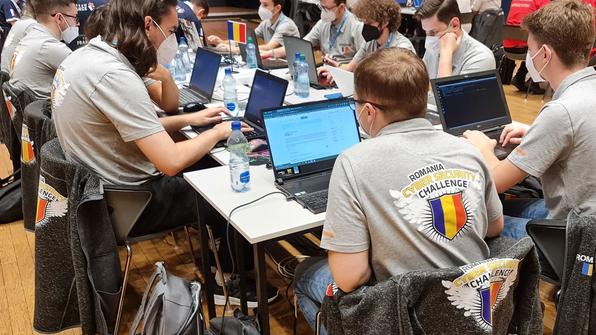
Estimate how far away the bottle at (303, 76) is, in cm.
303.7
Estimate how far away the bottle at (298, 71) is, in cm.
302.8
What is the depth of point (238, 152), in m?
1.72
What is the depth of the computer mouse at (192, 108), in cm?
278.5
